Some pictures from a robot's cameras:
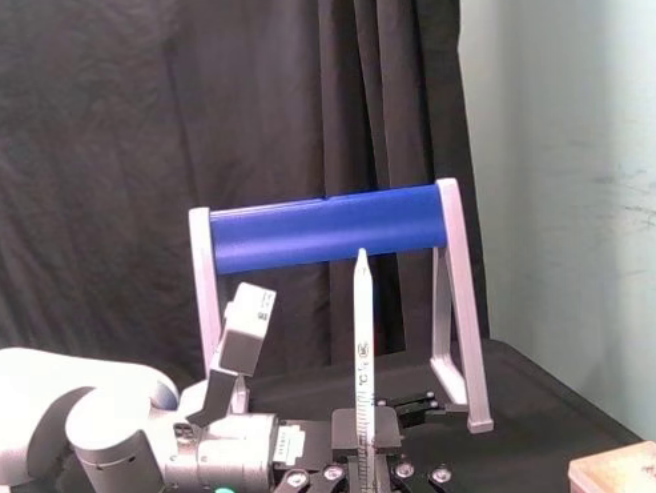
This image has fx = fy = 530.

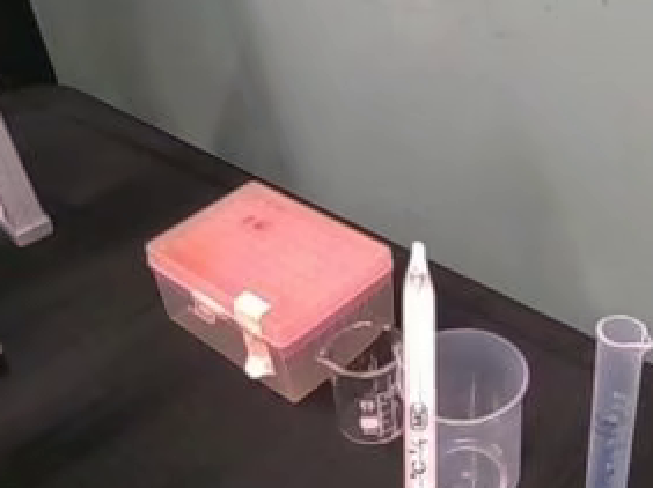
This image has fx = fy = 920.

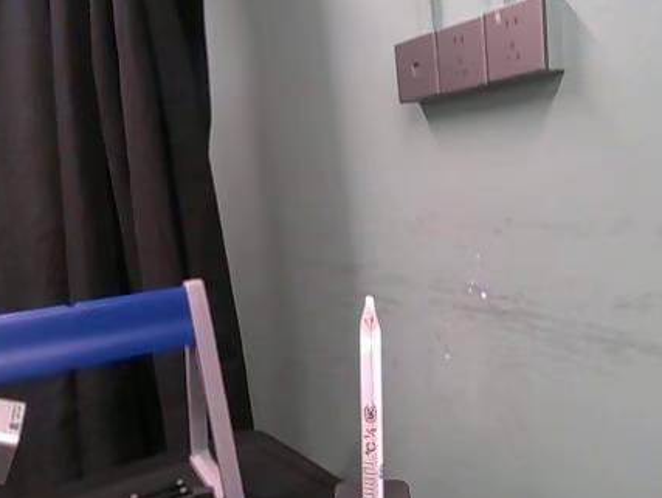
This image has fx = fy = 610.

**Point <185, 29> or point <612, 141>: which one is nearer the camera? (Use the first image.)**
point <612, 141>

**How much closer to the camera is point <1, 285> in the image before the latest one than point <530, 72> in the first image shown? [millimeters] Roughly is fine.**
470

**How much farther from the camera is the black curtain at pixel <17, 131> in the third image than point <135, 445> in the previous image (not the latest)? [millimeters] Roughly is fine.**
717

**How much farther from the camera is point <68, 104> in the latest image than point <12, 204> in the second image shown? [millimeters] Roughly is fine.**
500

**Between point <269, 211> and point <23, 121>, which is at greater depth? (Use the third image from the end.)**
point <23, 121>

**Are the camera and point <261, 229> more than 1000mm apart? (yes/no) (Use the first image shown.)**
no

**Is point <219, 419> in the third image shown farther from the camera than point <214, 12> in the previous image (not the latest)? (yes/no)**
no

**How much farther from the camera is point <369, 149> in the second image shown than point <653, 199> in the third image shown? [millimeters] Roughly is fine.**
346

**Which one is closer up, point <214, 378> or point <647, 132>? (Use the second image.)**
point <214, 378>

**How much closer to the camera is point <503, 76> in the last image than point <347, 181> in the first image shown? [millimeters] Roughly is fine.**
310

